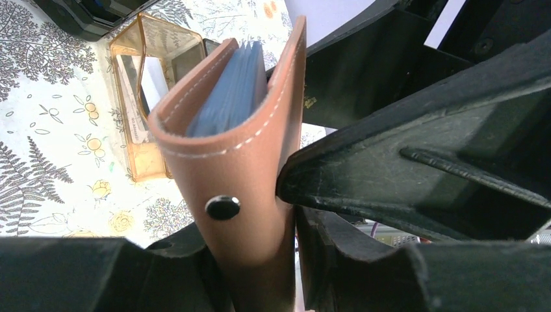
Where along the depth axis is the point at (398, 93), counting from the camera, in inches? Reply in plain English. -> It's roughly 5.5 in from the lens.
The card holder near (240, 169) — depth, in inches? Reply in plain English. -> The camera is 2.0 in from the card holder near (240, 169).
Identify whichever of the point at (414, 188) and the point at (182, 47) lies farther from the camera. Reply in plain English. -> Farther: the point at (182, 47)
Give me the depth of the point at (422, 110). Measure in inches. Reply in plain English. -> The point at (422, 110) sits about 2.7 in away.
